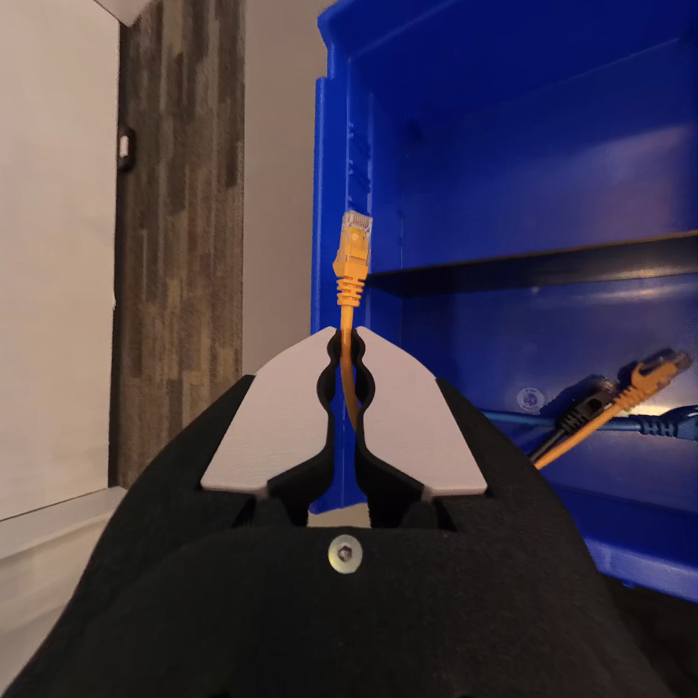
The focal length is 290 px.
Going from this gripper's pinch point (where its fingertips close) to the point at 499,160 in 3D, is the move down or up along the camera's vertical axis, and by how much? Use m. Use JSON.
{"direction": "up", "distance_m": 0.126}

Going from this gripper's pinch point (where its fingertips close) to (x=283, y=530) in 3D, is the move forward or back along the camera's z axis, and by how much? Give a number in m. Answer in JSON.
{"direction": "back", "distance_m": 0.092}

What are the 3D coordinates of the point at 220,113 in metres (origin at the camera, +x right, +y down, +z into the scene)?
(-0.697, -1.273, 1.584)

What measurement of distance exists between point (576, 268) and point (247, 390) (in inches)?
6.69

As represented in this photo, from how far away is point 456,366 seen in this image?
0.219 metres

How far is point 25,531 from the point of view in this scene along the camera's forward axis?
1528mm

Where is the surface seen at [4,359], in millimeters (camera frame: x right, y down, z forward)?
(-1932, 58, 1643)

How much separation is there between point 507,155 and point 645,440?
20.0 cm

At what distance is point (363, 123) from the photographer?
0.198m

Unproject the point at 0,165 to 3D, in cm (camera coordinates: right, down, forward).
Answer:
(-196.2, -103.3, 164.9)

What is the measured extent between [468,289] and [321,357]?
0.145 metres

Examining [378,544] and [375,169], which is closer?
[378,544]

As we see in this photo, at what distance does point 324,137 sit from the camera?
0.166m

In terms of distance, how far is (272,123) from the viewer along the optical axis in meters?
0.327

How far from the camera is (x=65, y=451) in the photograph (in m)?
1.848

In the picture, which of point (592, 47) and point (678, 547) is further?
point (592, 47)

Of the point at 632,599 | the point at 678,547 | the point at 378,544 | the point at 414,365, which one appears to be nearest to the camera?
the point at 378,544

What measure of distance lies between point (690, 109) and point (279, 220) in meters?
0.308

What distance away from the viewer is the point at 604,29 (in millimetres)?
161

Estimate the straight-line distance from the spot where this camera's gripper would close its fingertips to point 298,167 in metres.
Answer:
0.248

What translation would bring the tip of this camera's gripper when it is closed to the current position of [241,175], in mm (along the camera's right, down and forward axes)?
(-538, -864, 1330)

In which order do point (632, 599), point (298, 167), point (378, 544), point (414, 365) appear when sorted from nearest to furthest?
1. point (378, 544)
2. point (414, 365)
3. point (632, 599)
4. point (298, 167)

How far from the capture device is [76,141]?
1.928 metres

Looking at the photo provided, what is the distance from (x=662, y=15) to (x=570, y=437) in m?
0.230

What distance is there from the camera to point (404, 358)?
10.5 centimetres

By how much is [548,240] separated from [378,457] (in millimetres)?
199
